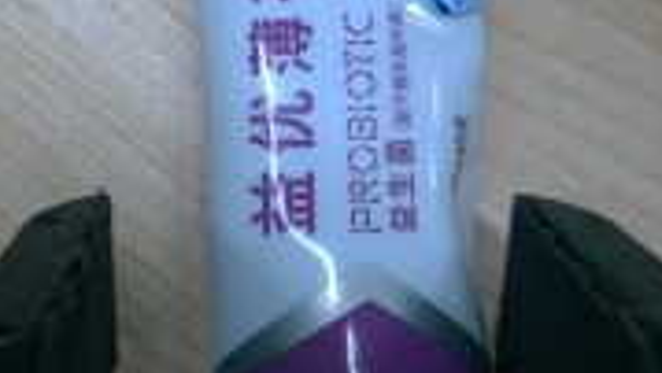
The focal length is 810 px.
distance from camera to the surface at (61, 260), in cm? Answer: approximately 7.6 cm
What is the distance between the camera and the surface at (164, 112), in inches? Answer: approximately 4.6 in
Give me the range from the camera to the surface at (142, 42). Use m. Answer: approximately 0.118 m
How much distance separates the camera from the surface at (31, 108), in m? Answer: approximately 0.115 m
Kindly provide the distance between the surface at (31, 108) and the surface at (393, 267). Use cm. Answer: approximately 5.8 cm
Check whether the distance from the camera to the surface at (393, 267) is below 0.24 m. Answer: yep
